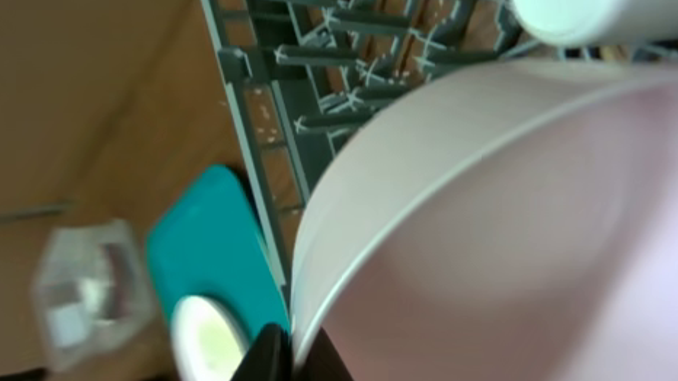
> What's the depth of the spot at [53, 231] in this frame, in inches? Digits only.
43.3
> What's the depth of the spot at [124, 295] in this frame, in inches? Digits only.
31.6
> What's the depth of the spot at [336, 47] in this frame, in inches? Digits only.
15.7
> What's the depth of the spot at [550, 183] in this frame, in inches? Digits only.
5.7
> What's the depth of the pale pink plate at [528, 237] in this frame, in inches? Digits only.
6.1
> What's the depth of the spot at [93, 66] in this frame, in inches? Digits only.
23.8
